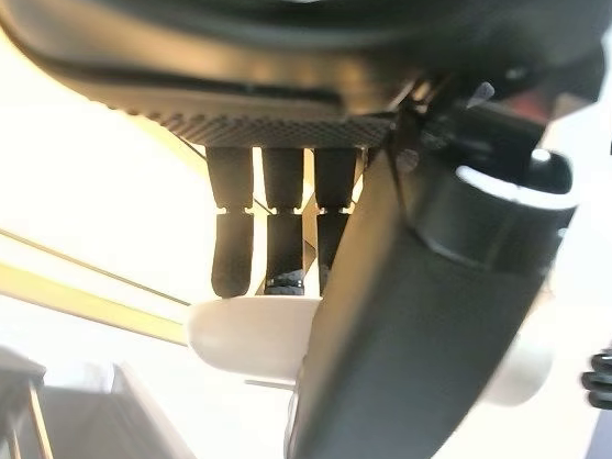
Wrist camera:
Measured from the camera, point <195, 332> is 105 mm away.
The photo places point <289, 152> at a depth of 127 mm.
Looking at point <335, 216> and point <18, 356>, the one further back is point <18, 356>.
Given point <418, 450> and point <68, 384>, the farther one from the lens is point <68, 384>.
Point <391, 127> appears at a camera distance of 58 mm.
As the crow flies, point <418, 450> to point <335, 216> is 92 mm.
The estimated distance from point <68, 384> to point <195, 332> is 384 mm.
